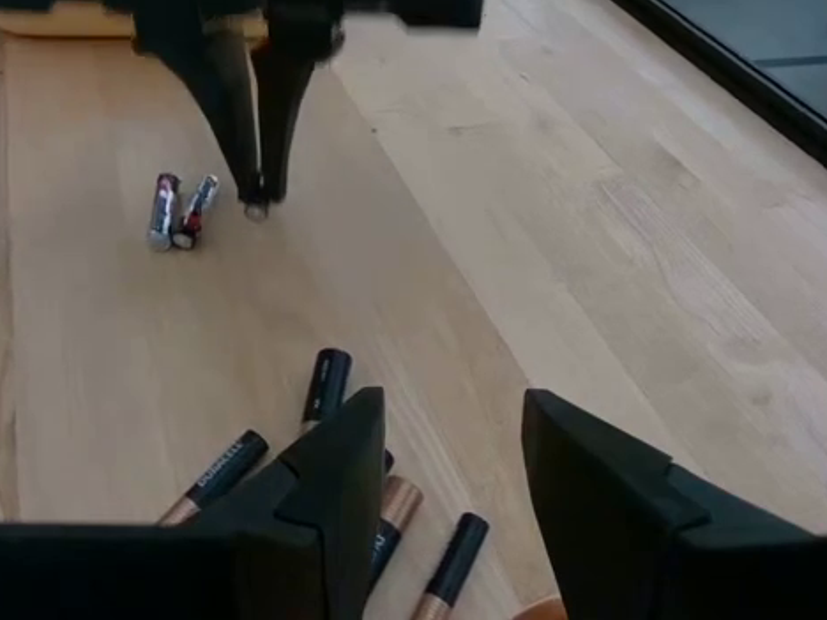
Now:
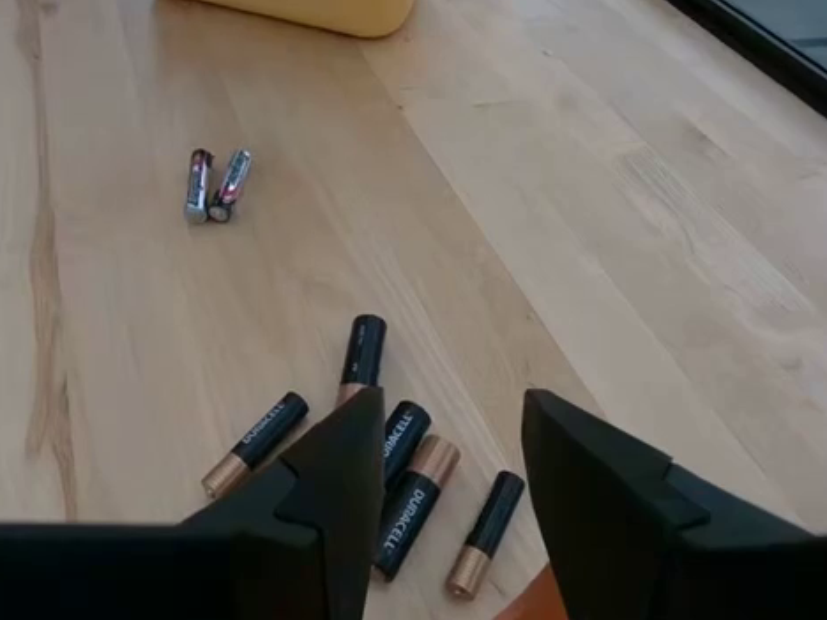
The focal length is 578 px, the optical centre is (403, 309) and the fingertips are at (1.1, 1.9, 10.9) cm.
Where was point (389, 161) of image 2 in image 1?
[362, 186]
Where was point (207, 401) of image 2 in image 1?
[163, 440]
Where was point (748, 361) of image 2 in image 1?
[719, 396]
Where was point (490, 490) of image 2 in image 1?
[453, 533]
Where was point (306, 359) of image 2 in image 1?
[267, 395]
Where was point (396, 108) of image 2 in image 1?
[370, 131]
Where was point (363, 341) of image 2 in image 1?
[326, 377]
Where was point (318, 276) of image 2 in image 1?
[283, 307]
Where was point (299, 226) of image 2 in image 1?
[265, 255]
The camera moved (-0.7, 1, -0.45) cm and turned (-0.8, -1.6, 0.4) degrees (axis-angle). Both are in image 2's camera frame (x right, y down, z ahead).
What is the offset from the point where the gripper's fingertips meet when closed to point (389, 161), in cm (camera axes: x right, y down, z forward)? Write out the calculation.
Same point in image 1: (362, 186)
Lens distortion: small
With the camera's turn undone = (362, 186) rotated by (0.8, 1.6, -0.4) degrees = (377, 178)
Disparity in y = 178 - 161 = 17 px
Pixels from centre = 178 - 309 = -131 px
Depth = (focal length * move down - pixels from centre * move ahead) / disparity = (578 * 1 - (-131) * (-0.45)) / 17 = (578 - 58.95) / 17 = 519.05 / 17 = 30.5 cm
Right of the camera = (x - centre x) * depth / focal length = (389 - 403) * 30.5 / 578 = -0.7 cm
Down from the camera = (y - centre y) * depth / focal length = (161 - 309) * 30.5 / 578 = -7.8 cm
Offset = (right, down, depth) - fingertips = (-0.7, -7.8, 30.5) - (1.1, 1.9, 10.9) = (-1.8, -9.7, 19.6) cm
Between the fingers? no
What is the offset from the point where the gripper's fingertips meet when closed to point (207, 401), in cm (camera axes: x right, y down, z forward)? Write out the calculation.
Same point in image 1: (163, 440)
Lens distortion: small
With the camera's turn undone = (163, 440) rotated by (0.8, 1.6, -0.4) degrees = (183, 432)
Disparity in y = 432 - 401 = 31 px
Pixels from centre = 432 - 309 = 123 px
Depth = (focal length * move down - pixels from centre * move ahead) / disparity = (578 * 1 - 123 * (-0.45)) / 31 = (578 - (-55.35)) / 31 = 633.35 / 31 = 20.4 cm
Right of the camera = (x - centre x) * depth / focal length = (207 - 403) * 20.4 / 578 = -6.9 cm
Down from the camera = (y - centre y) * depth / focal length = (401 - 309) * 20.4 / 578 = 3.2 cm
Offset = (right, down, depth) - fingertips = (-6.9, 3.2, 20.4) - (1.1, 1.9, 10.9) = (-8.0, 1.3, 9.5) cm
Between the fingers? no
